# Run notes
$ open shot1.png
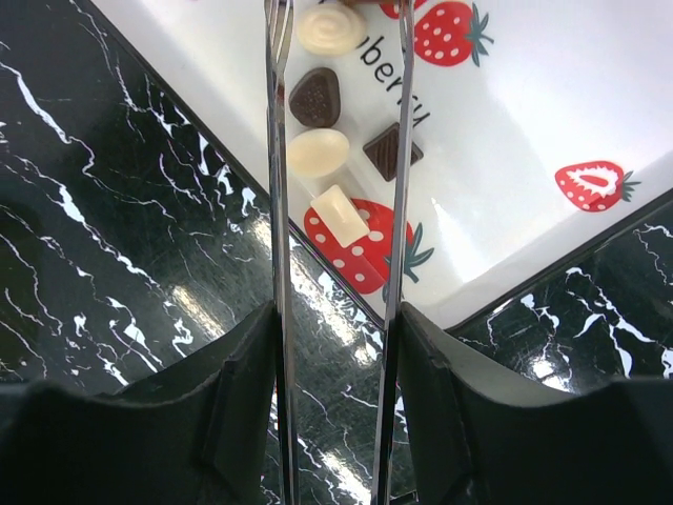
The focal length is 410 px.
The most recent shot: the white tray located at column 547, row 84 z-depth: 226 mm
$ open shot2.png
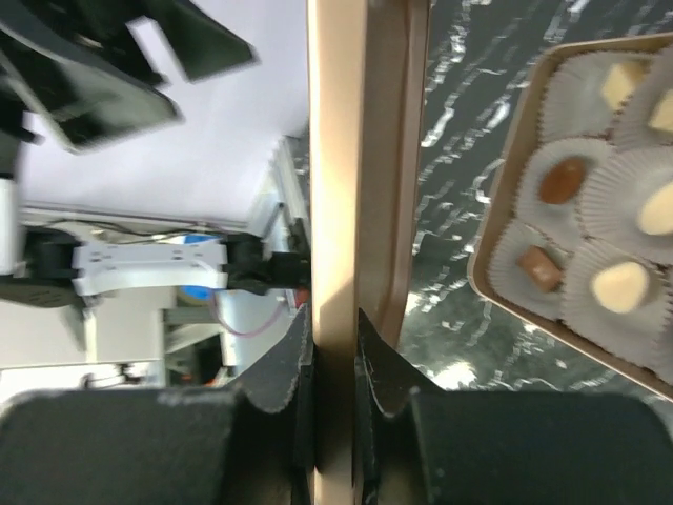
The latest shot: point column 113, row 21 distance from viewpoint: 278 mm
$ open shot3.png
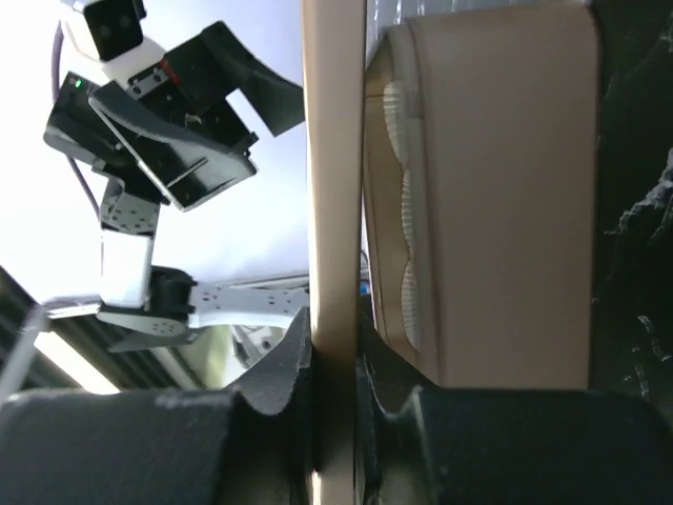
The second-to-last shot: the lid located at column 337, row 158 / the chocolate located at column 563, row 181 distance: 279 mm
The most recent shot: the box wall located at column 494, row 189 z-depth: 129 mm
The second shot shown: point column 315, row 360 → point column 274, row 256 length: 585 mm
